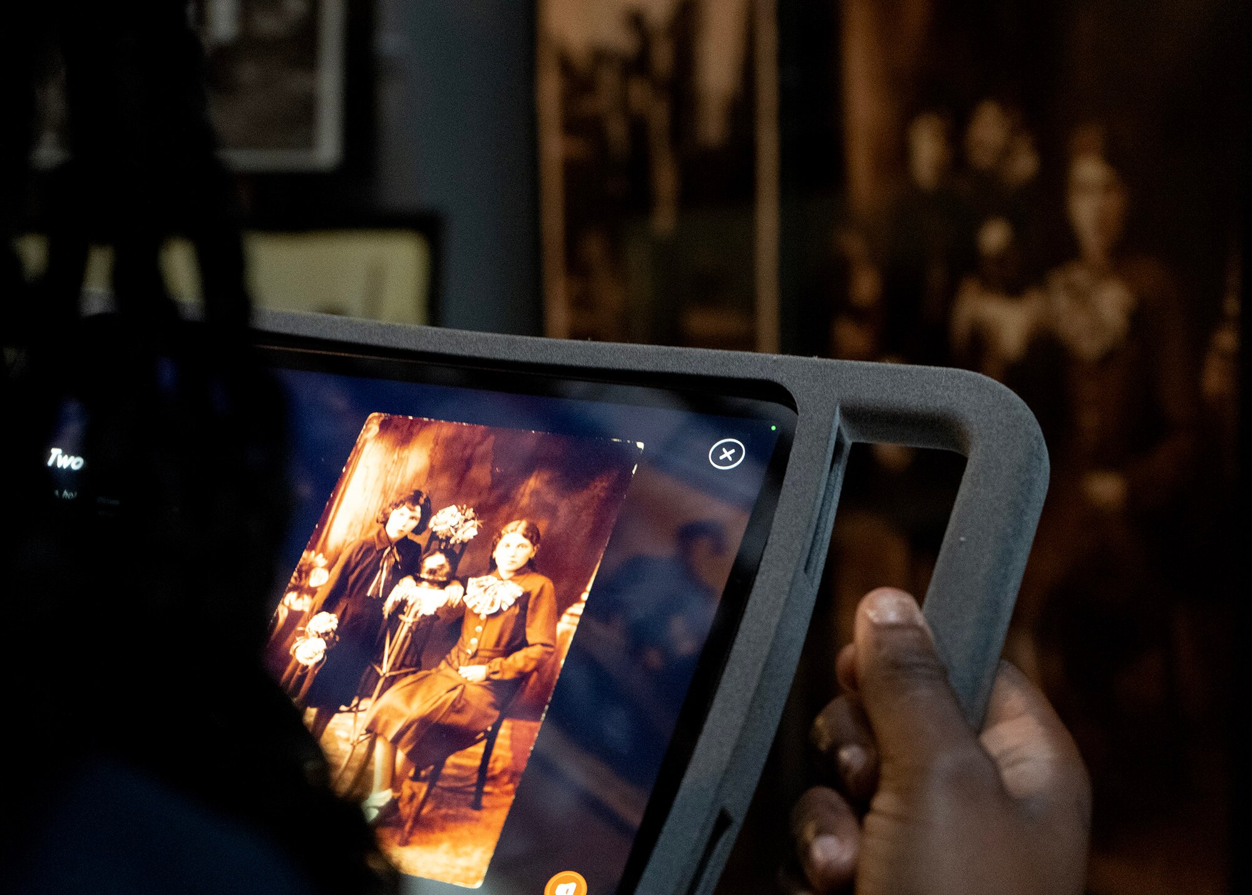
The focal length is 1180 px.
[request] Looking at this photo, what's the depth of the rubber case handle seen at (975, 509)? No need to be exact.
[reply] 34 centimetres
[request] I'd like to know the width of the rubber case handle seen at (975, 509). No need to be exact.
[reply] 6 centimetres
